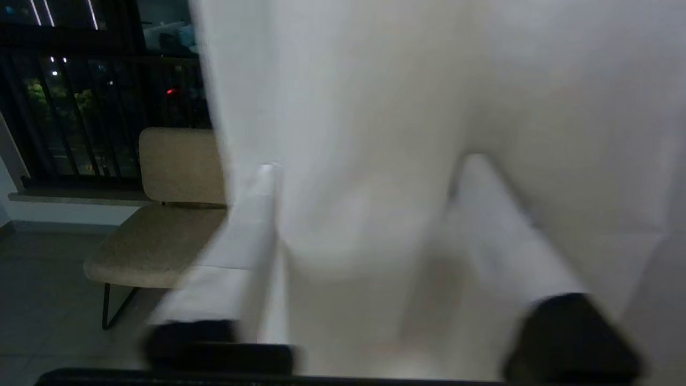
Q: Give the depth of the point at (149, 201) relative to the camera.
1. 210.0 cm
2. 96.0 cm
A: 1. 210.0 cm
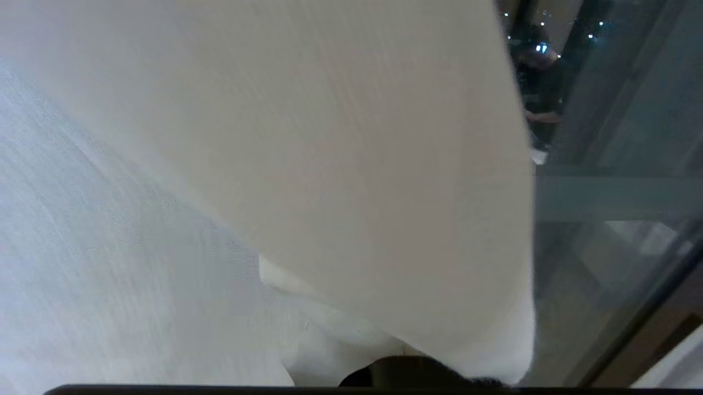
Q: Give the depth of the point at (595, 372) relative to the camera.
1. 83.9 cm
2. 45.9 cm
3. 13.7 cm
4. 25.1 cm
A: 1. 83.9 cm
